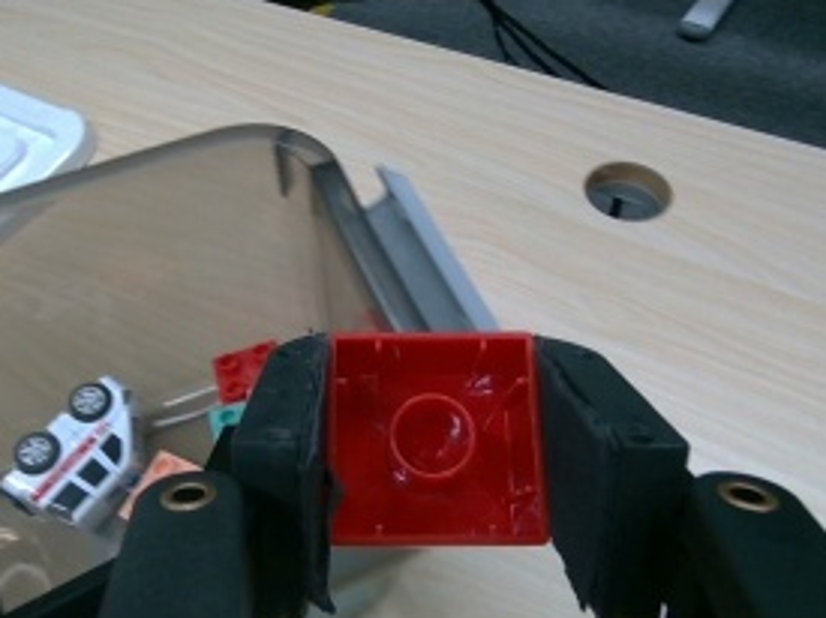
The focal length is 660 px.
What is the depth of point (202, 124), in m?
0.440
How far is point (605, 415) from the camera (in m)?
0.078
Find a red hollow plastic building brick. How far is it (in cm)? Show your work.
Pixel: (431, 436)
Endpoints: (438, 334), (438, 544)
Apparent span = 544 - 334 = 210 px
True span: about 3.2 cm
Depth = focal length * true span / apparent span = 660 * 3.2 / 210 = 10.1 cm
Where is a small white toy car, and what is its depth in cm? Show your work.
Pixel: (70, 448)
Endpoints: (40, 510), (128, 393)
Apparent span = sqrt((128 - 40)^2 + (510 - 393)^2) = 146 px
True span: about 5.6 cm
Depth = focal length * true span / apparent span = 660 * 5.6 / 146 = 25.3 cm
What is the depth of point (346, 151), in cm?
41.6
